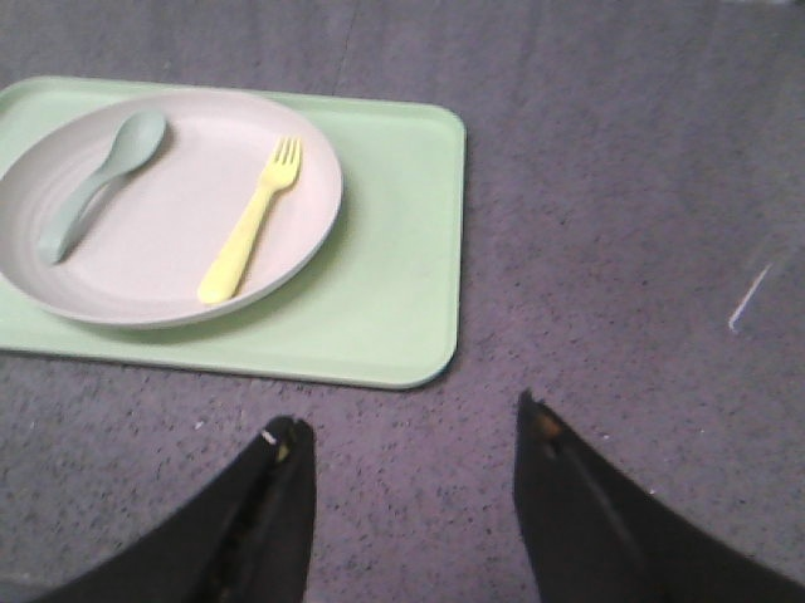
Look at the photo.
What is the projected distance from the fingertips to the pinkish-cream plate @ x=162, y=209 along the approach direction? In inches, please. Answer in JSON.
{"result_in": 13}
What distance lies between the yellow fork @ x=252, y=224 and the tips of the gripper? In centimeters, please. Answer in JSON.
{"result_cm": 32}
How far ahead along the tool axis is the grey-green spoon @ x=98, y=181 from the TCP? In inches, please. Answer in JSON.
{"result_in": 13}
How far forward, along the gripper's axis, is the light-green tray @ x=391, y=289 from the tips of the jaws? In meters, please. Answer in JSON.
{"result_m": 0.27}
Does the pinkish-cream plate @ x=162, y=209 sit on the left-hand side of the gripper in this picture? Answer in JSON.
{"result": true}
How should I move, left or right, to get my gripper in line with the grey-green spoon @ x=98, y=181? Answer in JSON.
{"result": "left"}
